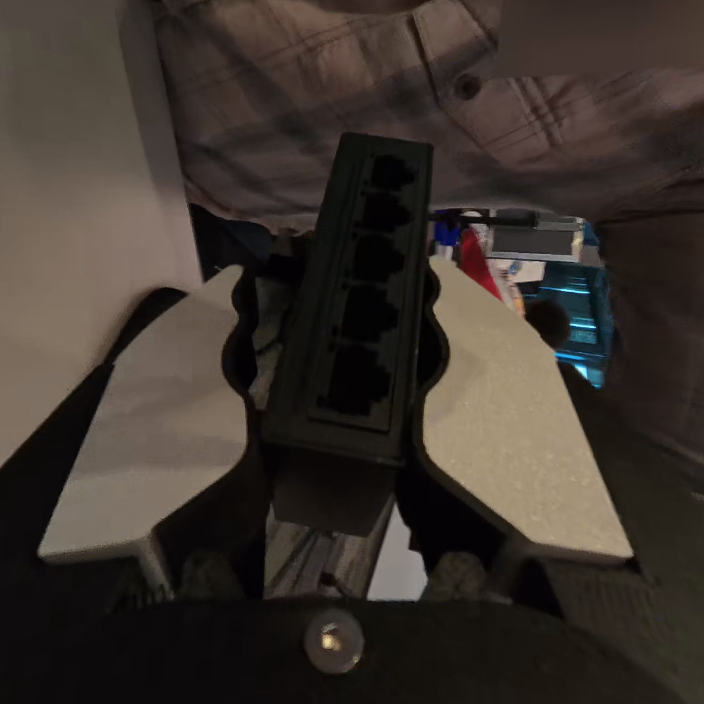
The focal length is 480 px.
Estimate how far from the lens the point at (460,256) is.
Around 1.98 m.

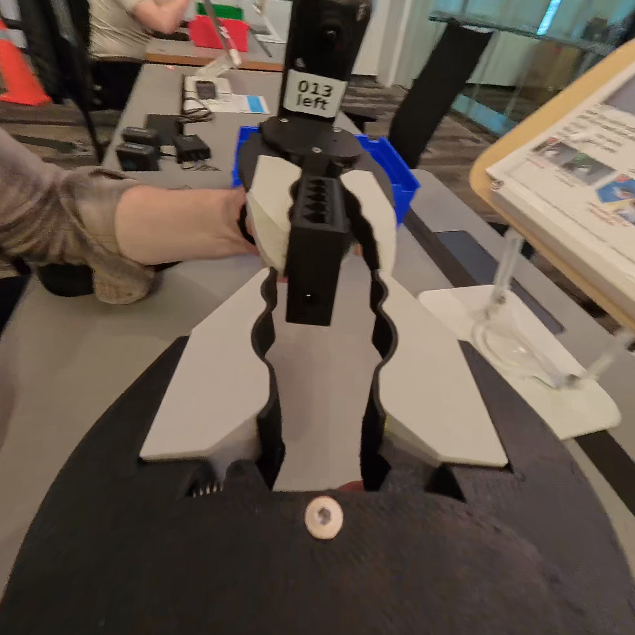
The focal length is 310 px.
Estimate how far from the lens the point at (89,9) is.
Around 1.77 m.

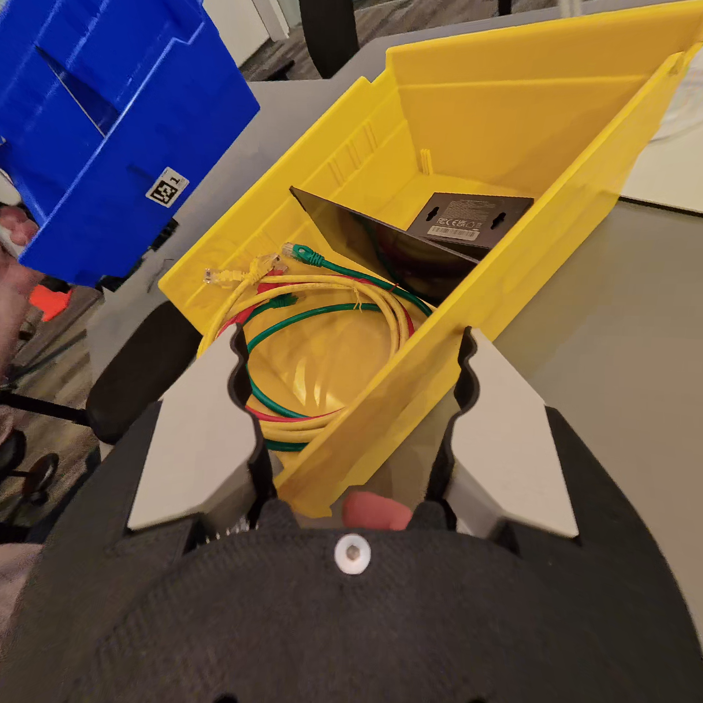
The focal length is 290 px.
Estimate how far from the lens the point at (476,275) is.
Around 0.12 m.

